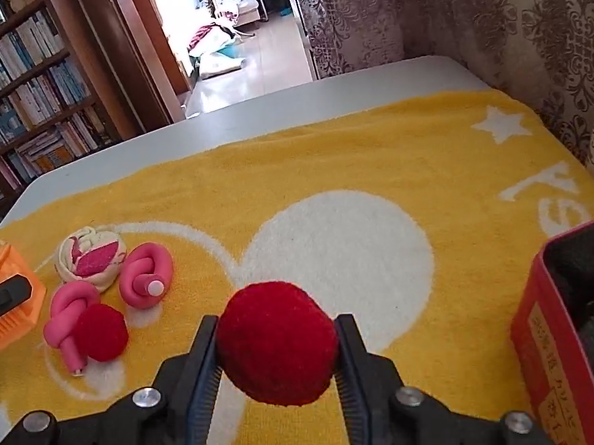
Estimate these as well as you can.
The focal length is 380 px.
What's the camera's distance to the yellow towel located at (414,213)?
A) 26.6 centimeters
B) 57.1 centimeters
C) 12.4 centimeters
A) 26.6 centimeters
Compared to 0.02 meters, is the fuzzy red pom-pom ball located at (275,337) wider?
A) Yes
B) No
A) Yes
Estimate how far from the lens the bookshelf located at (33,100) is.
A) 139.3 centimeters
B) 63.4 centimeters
A) 139.3 centimeters
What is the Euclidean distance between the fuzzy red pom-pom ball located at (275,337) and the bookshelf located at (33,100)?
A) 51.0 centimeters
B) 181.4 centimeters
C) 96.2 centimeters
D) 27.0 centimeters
B) 181.4 centimeters
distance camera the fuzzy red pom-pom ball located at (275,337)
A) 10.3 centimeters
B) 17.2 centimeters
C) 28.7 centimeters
A) 10.3 centimeters
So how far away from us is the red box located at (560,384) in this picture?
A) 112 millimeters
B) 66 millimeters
A) 112 millimeters
